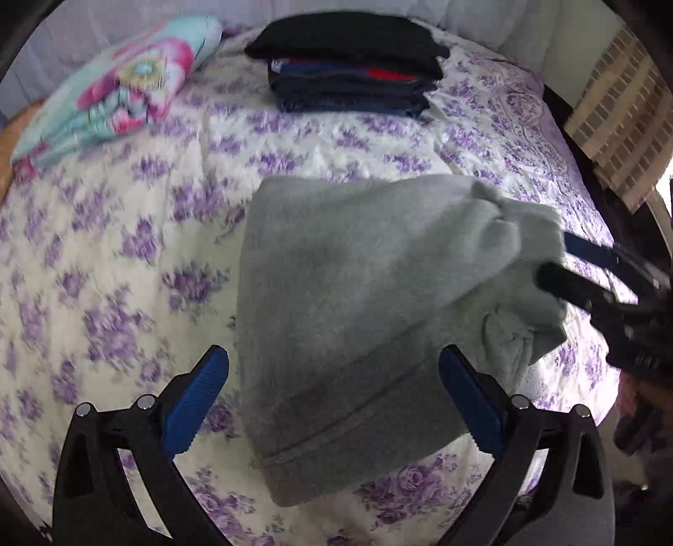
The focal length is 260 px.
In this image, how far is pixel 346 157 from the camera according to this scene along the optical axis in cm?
28.1

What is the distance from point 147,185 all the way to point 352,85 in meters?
0.294

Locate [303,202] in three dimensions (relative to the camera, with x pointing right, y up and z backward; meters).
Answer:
(-0.020, 0.050, -0.169)

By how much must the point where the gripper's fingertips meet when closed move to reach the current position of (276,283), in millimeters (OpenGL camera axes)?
(-32, 31, -15)

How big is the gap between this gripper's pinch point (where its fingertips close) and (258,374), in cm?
4.6

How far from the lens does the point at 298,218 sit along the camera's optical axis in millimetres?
162

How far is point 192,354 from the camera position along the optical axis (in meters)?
0.170

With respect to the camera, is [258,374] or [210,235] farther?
[210,235]

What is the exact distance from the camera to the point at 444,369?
0.344 feet

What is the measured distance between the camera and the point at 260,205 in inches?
6.96

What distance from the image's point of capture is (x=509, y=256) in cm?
11.0

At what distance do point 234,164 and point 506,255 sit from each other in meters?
0.271

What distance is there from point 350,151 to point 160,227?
228 millimetres

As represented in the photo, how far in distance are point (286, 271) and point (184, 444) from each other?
10.5cm

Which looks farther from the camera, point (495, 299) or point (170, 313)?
point (170, 313)

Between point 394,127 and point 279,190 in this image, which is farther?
point 394,127

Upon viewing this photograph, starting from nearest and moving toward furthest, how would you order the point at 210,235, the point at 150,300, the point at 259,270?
the point at 259,270
the point at 150,300
the point at 210,235

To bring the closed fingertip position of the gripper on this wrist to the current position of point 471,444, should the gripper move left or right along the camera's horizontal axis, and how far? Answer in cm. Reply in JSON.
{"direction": "right", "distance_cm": 11.5}

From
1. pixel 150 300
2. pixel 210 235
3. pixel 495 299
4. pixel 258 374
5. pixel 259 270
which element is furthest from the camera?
pixel 210 235

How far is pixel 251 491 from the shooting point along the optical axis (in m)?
0.129

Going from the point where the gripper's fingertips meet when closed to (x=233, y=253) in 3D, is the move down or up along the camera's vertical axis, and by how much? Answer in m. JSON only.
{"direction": "up", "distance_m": 0.055}

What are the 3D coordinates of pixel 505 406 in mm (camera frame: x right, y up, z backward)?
(60, -46, -67)

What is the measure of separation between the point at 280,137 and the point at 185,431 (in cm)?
31.9

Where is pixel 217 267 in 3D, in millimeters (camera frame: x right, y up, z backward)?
(-98, 7, -205)

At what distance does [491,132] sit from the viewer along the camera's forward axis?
0.422 m

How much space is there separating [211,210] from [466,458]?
32.1cm

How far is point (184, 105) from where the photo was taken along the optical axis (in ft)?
0.971
